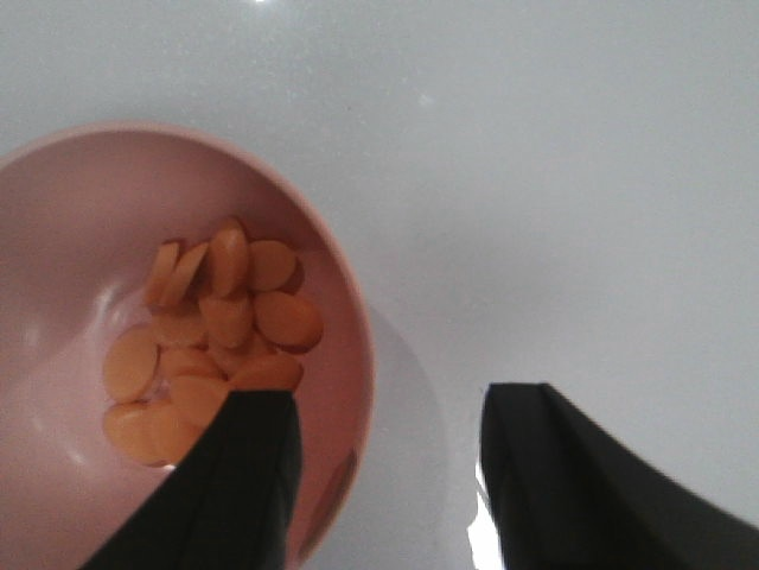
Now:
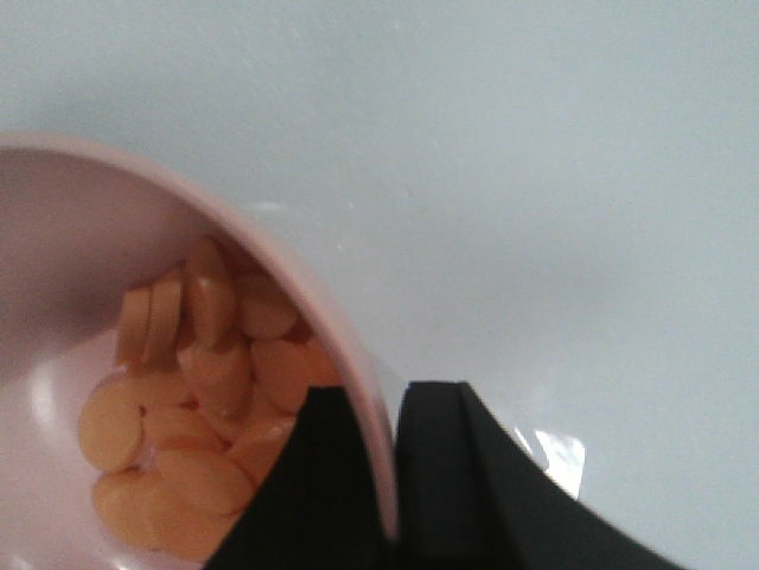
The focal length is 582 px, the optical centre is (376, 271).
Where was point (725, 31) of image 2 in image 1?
out of view
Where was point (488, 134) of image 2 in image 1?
[393, 56]
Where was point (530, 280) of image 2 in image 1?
[437, 169]
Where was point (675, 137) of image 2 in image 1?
[540, 45]
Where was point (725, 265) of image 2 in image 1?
[590, 143]
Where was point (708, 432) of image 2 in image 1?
[591, 279]
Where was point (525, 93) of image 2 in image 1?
[420, 21]
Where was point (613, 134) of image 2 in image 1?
[492, 48]
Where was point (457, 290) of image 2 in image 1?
[378, 183]
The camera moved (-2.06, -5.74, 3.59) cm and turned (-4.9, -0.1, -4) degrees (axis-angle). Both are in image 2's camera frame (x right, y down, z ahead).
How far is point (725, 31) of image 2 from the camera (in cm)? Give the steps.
Match in image 1: out of view, so can't triangulate
Depth ≈ 17.0 cm
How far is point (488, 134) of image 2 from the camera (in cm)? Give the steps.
Match in image 1: (393, 56)
Lens distortion: small
With the camera's turn undone = (393, 56) rotated by (4.9, 0.1, 4) degrees = (412, -1)
Shift in y = -1 − 134 = -135 px
Pixels from centre = -1 − 271 = -272 px
Depth = (focal length × move down − pixels from centre × move ahead) / shift = (582 × (-5.74) − (-272) × 3.59) / (-135) = (-3340.68 − (-976.48)) / (-135) = -2364.2 / (-135) = 17.5 cm
